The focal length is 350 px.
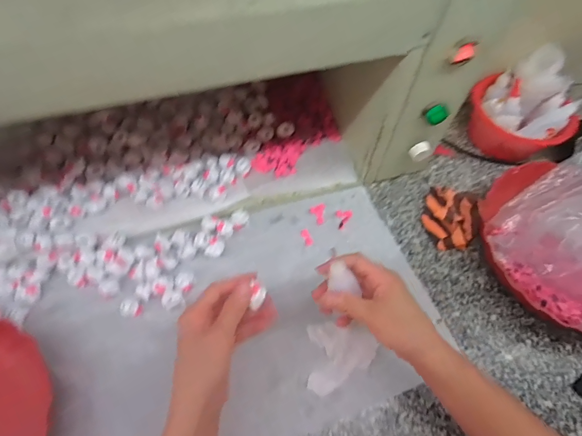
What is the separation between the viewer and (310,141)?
1.801ft

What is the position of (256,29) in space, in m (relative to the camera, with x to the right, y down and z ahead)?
(-0.027, -0.149, 0.280)

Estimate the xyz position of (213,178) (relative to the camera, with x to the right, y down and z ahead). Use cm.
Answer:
(-11.1, -5.7, 50.8)

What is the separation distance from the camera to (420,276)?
47.8 centimetres

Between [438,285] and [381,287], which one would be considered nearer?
[381,287]

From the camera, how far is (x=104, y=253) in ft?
1.502

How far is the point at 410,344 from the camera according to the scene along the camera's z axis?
0.337 metres

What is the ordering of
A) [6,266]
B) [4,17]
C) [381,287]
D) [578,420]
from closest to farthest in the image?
1. [4,17]
2. [381,287]
3. [578,420]
4. [6,266]

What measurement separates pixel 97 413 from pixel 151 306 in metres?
0.124

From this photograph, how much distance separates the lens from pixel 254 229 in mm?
498

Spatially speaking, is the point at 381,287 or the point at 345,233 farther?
the point at 345,233

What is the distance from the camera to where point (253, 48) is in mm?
284

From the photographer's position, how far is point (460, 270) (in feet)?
1.600

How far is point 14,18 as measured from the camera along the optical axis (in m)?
0.255

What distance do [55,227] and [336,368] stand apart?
1.304 ft

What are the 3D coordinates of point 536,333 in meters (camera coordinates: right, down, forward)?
(0.310, 0.146, 0.445)

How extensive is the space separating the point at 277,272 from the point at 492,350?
0.925ft

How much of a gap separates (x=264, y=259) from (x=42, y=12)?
0.329m

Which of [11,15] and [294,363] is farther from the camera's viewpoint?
[294,363]

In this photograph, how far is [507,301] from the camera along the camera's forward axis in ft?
1.520

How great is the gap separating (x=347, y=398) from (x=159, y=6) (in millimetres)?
422

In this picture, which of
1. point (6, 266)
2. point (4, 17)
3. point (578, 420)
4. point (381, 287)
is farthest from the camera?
point (6, 266)

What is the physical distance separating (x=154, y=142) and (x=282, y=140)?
19.2cm
